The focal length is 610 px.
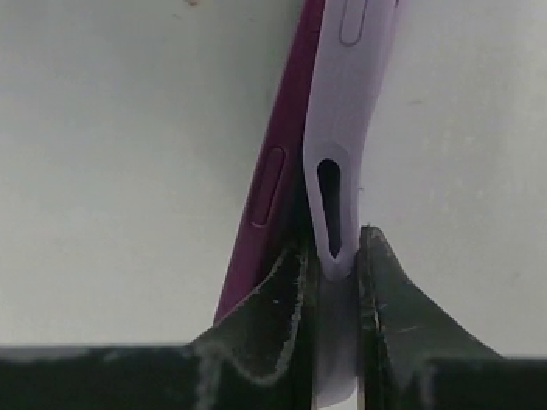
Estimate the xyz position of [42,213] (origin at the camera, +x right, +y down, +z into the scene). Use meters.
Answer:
(-0.075, 0.003, 0.210)

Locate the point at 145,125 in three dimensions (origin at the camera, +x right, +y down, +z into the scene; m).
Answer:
(-0.040, -0.025, 0.197)

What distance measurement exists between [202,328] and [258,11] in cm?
11.0

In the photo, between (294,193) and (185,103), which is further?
(185,103)

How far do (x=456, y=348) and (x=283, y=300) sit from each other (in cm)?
3.1

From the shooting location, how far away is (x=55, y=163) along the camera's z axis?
0.668 feet

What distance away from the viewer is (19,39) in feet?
0.627

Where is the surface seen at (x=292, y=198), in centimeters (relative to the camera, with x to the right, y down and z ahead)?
(0.4, -0.2, 13.1)

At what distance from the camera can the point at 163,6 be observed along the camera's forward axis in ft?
0.603

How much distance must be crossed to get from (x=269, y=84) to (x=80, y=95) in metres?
0.059

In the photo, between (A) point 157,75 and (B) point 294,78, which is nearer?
(B) point 294,78

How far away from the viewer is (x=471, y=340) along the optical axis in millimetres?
81

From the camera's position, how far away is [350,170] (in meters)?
0.122

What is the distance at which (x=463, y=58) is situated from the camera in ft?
0.592

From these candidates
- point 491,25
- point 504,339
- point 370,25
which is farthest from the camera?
point 504,339

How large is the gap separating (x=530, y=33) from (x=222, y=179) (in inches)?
4.22

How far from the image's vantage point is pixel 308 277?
11.2 cm

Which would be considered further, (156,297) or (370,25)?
(156,297)

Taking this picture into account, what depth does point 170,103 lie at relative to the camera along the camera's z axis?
0.194 meters

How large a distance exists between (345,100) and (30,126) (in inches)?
4.84

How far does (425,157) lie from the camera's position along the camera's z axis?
0.192 m

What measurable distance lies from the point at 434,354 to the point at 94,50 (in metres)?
0.152

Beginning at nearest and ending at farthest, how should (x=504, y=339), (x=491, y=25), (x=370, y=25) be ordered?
(x=370, y=25), (x=491, y=25), (x=504, y=339)
